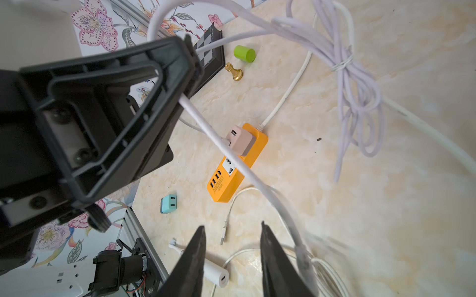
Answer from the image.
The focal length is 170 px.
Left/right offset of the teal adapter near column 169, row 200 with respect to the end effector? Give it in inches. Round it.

Left: 7in

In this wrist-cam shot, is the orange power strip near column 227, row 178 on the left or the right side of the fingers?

Left

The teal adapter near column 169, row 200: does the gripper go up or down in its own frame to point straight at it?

Down

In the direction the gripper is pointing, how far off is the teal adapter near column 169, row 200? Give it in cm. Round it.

29cm

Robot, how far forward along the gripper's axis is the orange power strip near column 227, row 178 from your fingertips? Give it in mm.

199mm

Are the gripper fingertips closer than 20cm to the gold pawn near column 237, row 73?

No

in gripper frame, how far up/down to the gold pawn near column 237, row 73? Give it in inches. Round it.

Up: 2in

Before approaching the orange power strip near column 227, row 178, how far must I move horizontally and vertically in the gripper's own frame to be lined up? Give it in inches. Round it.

Left: 1in / down: 5in

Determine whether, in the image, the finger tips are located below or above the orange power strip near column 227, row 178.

Below

